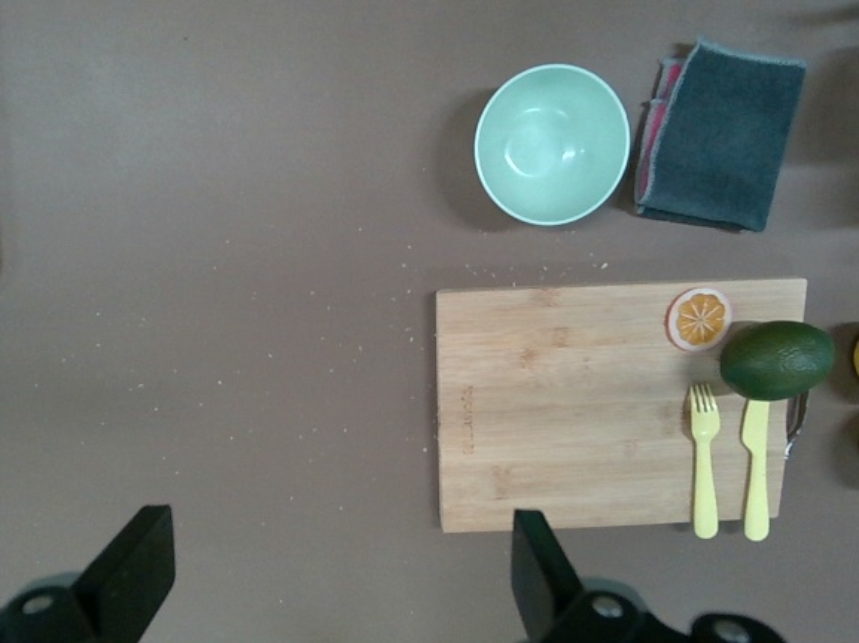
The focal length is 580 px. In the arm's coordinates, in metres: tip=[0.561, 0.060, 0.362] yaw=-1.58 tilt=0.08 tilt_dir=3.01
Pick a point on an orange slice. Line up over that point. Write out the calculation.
Orange slice: pixel (698, 314)
Where the gripper would land: (373, 302)
Error right in the image ≈ 0.286 m
Error up in the image ≈ -0.011 m
Image right, in the arm's axes = (cos(yaw), sin(yaw)) = (cos(-1.58), sin(-1.58)) = (-0.009, -1.000)
Image up, in the arm's axes = (-sin(yaw), cos(yaw)) = (1.000, -0.009)
Move = error right × image right + error up × image up = 0.286 × (-0.009, -1.000) + (-0.011) × (1.000, -0.009) = (-0.014, -0.286) m
Target = tip + move = (0.561, 0.060) + (-0.014, -0.286) = (0.547, -0.226) m
Distance to move = √((-0.014)² + (-0.286)²) = 0.286 m
Already lined up (within 0.02 m)? 0.286 ≥ 0.02, so no
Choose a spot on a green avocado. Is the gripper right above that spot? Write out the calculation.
Green avocado: pixel (774, 359)
Where the gripper would land: (373, 302)
Error right in the image ≈ 0.322 m
Error up in the image ≈ -0.038 m
Image right, in the arm's axes = (cos(yaw), sin(yaw)) = (cos(-1.58), sin(-1.58)) = (-0.009, -1.000)
Image up, in the arm's axes = (-sin(yaw), cos(yaw)) = (1.000, -0.009)
Move = error right × image right + error up × image up = 0.322 × (-0.009, -1.000) + (-0.038) × (1.000, -0.009) = (-0.041, -0.322) m
Target = tip + move = (0.561, 0.060) + (-0.041, -0.322) = (0.520, -0.262) m
Distance to move = √((-0.041)² + (-0.322)²) = 0.325 m
Lined up (within 0.02 m)? 0.325 ≥ 0.02, so no
